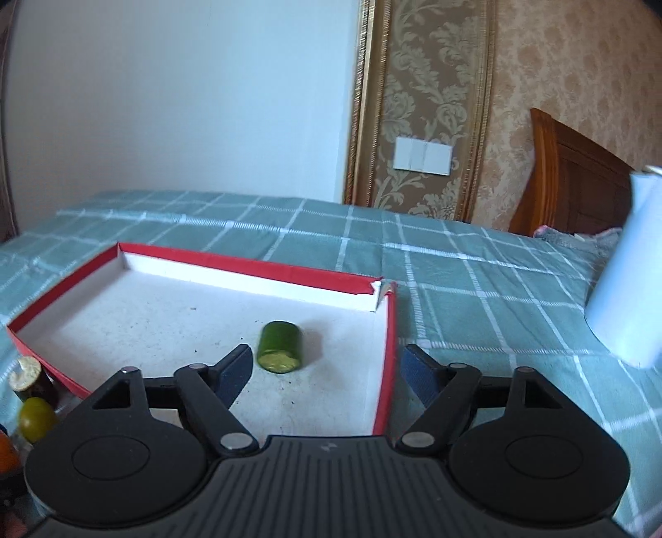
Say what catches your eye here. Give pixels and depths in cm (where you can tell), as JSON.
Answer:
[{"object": "box floor", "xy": [166, 327], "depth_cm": 24.1}, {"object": "white jug", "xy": [629, 282]}]

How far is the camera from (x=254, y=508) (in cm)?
3.8

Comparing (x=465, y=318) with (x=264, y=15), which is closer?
(x=465, y=318)

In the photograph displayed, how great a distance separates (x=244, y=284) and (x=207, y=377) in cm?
20.9

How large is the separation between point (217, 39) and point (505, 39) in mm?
866

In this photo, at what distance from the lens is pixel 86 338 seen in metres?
0.209

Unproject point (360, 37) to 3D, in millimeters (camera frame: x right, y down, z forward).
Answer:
(76, -577, 585)

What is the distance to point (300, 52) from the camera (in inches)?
25.90

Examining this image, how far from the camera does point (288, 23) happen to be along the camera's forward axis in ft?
1.999

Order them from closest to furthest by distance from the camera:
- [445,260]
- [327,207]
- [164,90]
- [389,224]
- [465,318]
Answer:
[465,318], [445,260], [389,224], [327,207], [164,90]

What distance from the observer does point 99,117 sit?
0.638 m

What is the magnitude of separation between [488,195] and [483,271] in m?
0.656

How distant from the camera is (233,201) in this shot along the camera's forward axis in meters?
0.559

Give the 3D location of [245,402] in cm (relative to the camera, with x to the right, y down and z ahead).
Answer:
(-5.6, 8.5, 19.0)

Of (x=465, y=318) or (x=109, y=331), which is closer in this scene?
(x=109, y=331)

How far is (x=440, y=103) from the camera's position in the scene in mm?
698

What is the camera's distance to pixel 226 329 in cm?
24.9

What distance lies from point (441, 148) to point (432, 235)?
412 mm
